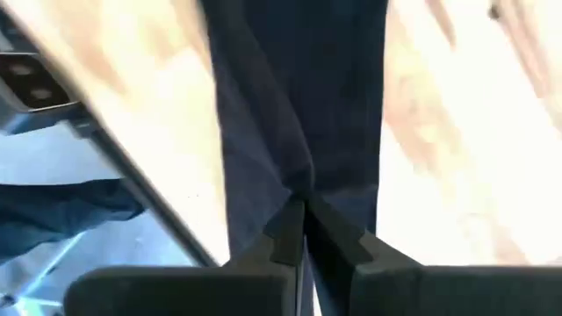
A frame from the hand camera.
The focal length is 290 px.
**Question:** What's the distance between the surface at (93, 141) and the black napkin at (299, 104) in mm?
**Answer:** 160 mm.

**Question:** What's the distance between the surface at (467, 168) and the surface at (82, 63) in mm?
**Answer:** 295 mm.

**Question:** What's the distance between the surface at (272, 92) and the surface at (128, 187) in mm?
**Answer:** 139 mm.

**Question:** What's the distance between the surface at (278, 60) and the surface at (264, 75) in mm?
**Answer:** 14 mm.

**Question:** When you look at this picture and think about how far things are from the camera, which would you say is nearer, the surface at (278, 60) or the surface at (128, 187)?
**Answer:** The surface at (278, 60).

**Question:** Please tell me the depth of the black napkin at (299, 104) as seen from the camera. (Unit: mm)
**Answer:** 200 mm.

